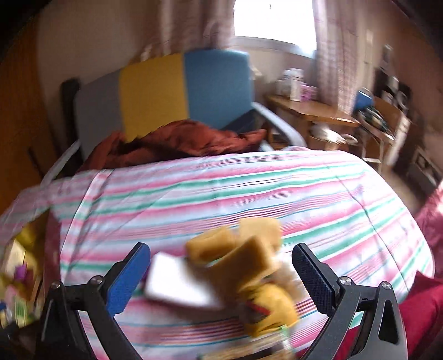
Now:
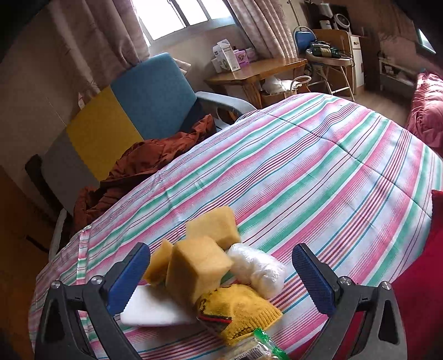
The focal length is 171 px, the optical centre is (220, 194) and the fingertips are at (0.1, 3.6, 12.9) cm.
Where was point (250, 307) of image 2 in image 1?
[287, 306]
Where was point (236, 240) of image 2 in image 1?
[278, 249]
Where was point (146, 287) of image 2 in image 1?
[187, 263]
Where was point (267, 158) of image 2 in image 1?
[311, 195]
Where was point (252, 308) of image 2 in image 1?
[287, 307]
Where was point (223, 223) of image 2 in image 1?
[272, 231]
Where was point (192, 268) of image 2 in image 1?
[261, 258]
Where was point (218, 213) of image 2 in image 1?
[269, 222]
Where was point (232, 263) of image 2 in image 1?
[278, 267]
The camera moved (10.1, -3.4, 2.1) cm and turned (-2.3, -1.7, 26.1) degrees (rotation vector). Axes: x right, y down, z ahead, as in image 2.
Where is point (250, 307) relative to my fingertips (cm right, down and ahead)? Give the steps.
In image 1: (287, 306)
Lens distortion: too large to triangulate
Estimated depth ~ 13.8 cm
Right of the camera ~ 2.9 cm
Down from the camera ~ 11.1 cm
Offset = (right, down, depth) - fingertips = (2.9, 11.1, 13.8) - (0.1, 3.6, 12.9) = (2.8, 7.5, 0.9) cm
Between the fingers? no
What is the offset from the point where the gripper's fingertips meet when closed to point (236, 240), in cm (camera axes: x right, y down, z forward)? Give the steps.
In image 1: (278, 249)
Lens distortion: too large to triangulate
Estimated depth ~ 21.8 cm
Right of the camera ~ 2.1 cm
Down from the camera ~ 6.1 cm
Offset = (right, down, depth) - fingertips = (2.1, 6.1, 21.8) - (0.1, 3.6, 12.9) = (2.0, 2.5, 8.9) cm
Between the fingers? no
